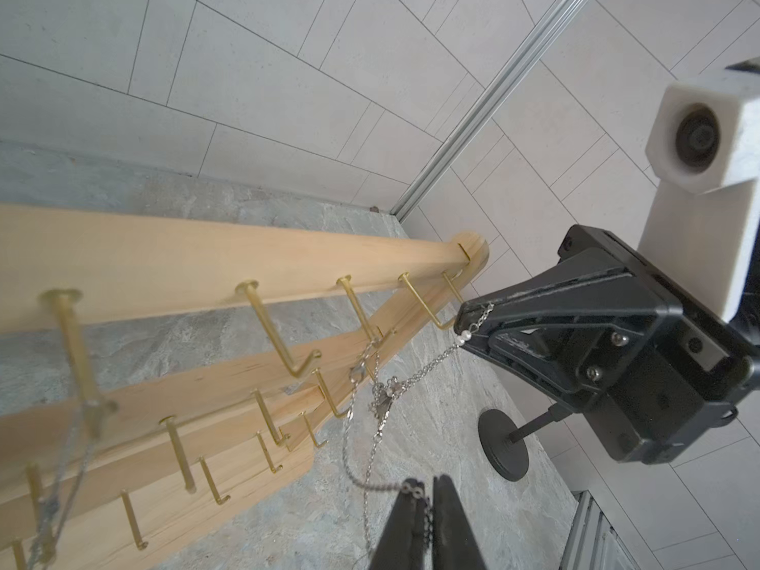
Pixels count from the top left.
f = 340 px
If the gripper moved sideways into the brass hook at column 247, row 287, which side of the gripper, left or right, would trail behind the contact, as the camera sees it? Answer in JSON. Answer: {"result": "right"}
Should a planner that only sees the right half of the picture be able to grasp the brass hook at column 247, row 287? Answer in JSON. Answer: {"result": "no"}
